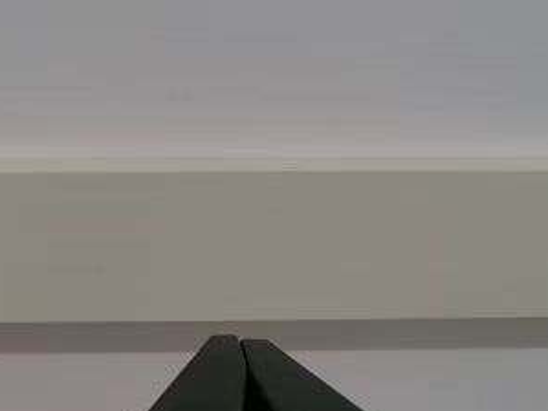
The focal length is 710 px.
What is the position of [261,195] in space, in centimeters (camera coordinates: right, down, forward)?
(-0.9, -0.6, 44.7)

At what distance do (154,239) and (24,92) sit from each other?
0.12 m

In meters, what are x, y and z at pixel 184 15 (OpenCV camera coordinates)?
(-0.049, -0.103, 0.386)

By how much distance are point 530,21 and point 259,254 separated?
0.20m

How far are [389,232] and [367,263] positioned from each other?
2.4 centimetres

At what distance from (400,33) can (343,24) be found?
1.29 inches

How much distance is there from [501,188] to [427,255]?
0.200ft

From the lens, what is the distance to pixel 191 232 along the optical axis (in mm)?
442

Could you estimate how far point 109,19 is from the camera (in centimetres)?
38.1

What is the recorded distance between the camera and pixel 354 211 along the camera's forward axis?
456 millimetres

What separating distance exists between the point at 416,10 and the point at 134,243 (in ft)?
0.70

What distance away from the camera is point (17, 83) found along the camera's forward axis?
0.39 metres

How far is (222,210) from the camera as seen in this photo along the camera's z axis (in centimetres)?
44.4

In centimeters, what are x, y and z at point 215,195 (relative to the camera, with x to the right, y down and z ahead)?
(-3.7, -0.6, 44.4)

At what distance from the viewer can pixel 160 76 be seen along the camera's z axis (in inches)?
15.47

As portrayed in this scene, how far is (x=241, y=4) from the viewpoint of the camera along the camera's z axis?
39.0cm

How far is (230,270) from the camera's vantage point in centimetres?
44.4

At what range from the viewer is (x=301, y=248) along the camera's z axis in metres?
0.45
